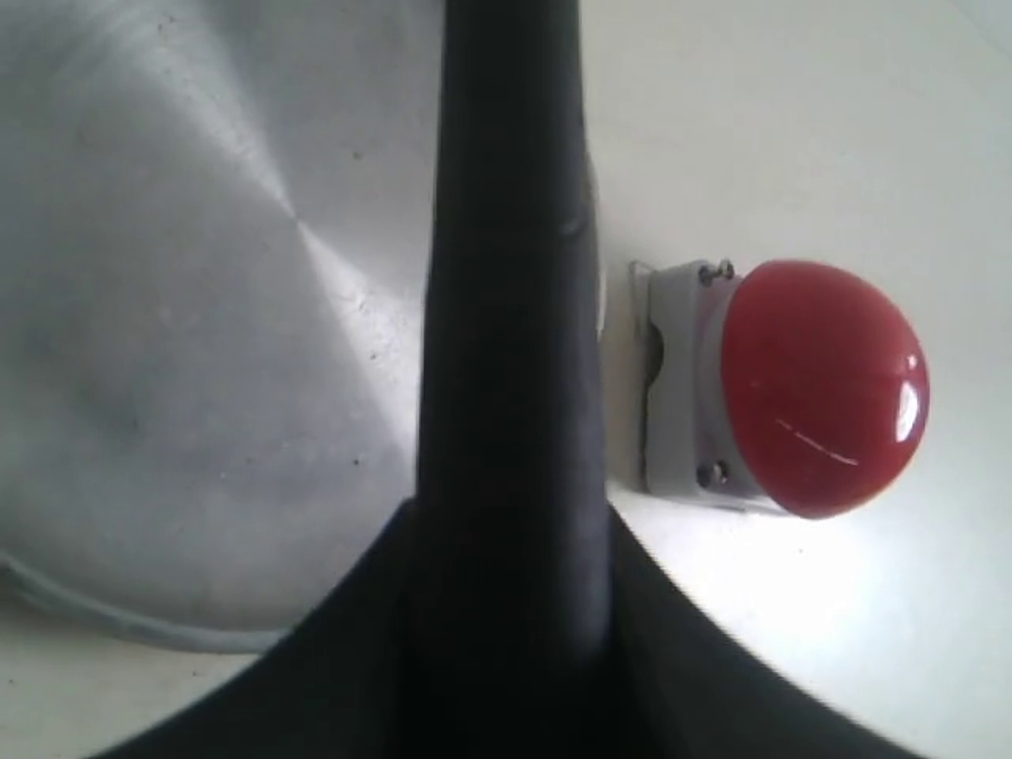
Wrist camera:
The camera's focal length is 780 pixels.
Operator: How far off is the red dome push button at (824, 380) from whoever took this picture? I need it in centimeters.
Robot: about 25 cm
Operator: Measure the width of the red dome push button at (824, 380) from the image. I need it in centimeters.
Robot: about 7 cm
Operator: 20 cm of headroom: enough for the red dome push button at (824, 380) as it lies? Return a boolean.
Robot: true
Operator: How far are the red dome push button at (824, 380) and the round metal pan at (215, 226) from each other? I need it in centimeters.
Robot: about 19 cm
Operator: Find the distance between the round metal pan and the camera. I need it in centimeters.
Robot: about 19 cm
